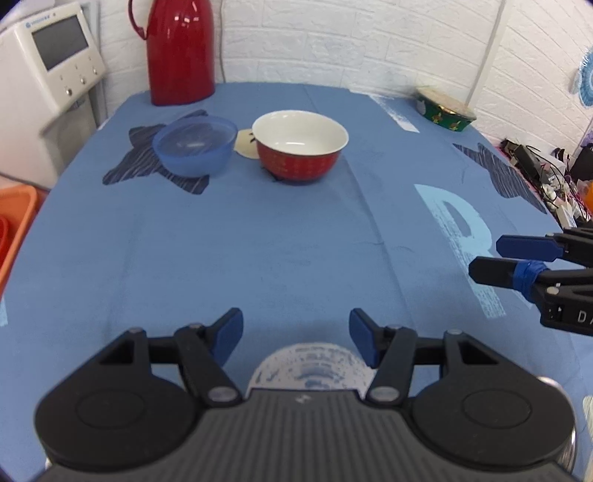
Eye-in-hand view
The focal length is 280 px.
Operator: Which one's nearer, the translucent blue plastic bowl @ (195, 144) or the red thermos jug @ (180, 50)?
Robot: translucent blue plastic bowl
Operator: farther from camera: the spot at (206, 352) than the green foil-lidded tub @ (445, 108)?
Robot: No.
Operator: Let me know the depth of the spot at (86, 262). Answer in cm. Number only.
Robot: 20.2
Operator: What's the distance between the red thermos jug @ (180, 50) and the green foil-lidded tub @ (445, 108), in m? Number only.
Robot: 0.538
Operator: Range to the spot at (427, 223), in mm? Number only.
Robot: 301
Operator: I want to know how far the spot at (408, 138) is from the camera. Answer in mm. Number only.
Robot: 443
